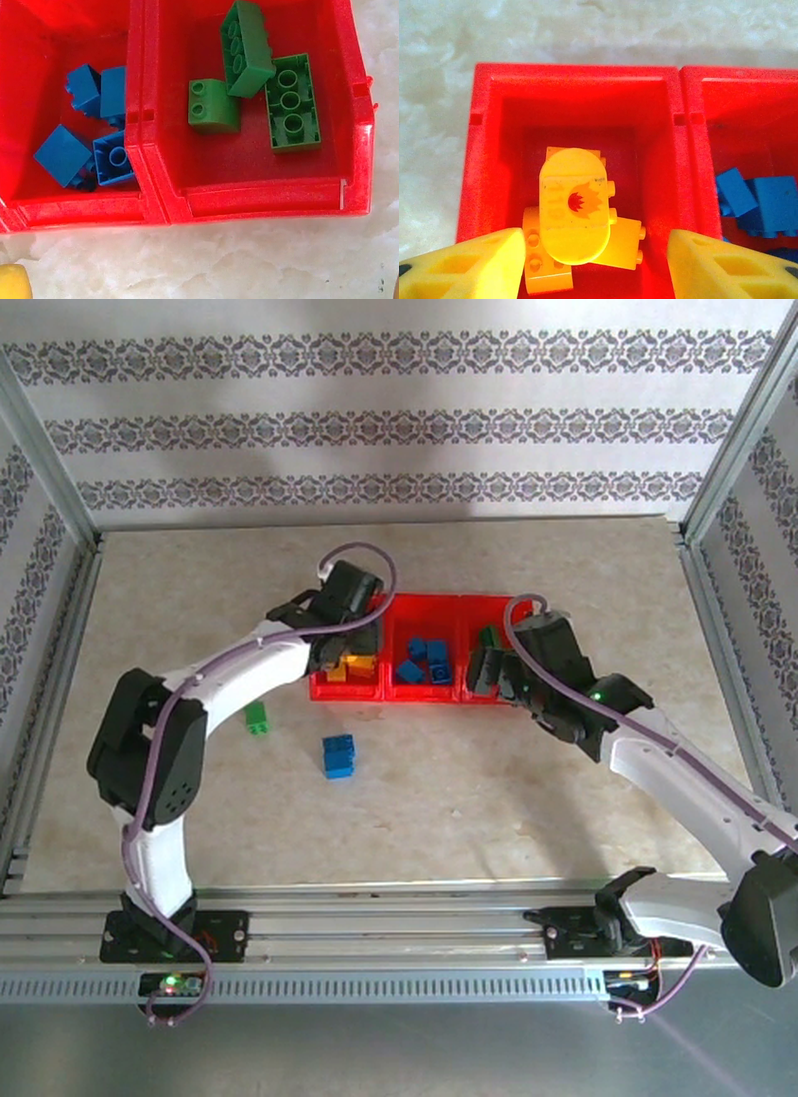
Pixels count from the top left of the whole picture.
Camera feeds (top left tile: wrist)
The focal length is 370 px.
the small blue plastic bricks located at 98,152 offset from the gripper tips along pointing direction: 15.5 centimeters
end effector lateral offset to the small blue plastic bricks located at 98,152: Left by 7.6 centimeters
